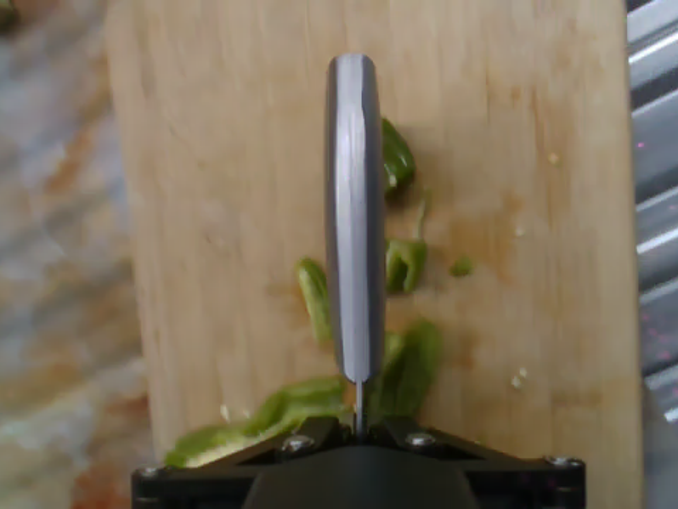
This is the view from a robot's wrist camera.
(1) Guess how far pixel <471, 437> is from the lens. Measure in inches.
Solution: About 11.7 inches.
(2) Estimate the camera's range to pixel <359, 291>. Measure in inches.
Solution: About 6.0 inches.
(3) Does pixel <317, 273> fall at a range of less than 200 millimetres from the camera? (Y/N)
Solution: N.
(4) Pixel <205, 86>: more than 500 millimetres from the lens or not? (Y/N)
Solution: N.
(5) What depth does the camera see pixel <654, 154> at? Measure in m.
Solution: About 0.282 metres.
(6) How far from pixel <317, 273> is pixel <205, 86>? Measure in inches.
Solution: About 4.0 inches.
